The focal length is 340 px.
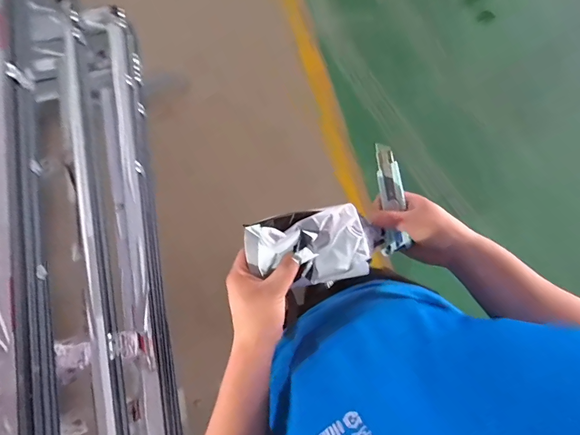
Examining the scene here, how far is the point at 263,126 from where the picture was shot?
165.9cm

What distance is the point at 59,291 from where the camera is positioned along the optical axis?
1339mm

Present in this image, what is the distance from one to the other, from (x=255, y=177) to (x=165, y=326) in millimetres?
859

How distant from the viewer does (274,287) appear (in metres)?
0.40

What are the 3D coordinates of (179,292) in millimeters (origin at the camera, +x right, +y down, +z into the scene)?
(-577, 391, 1745)

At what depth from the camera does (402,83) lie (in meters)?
1.99

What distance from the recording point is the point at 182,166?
165.5 centimetres

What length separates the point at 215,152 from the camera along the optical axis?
1679 millimetres

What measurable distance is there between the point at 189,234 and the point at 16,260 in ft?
3.51

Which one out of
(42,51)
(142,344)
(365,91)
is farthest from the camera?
(365,91)

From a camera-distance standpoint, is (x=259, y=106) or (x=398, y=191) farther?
(x=259, y=106)

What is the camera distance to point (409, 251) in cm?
50.3

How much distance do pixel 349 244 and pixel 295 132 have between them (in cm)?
132.3

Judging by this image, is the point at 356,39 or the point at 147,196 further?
the point at 356,39

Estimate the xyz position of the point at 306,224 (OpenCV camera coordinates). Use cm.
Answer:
(1.9, 0.9, 41.9)

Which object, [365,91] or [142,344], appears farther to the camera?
[365,91]

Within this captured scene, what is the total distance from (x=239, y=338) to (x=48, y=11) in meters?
1.32

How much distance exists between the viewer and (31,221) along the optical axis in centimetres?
76.2

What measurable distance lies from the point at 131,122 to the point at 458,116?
1620 mm

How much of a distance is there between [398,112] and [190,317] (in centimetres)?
156.1

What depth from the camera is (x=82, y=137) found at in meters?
0.97

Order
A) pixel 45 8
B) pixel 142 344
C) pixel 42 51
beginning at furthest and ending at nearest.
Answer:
pixel 42 51 → pixel 45 8 → pixel 142 344

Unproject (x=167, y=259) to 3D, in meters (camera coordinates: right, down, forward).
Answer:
(-0.641, 0.218, 1.754)
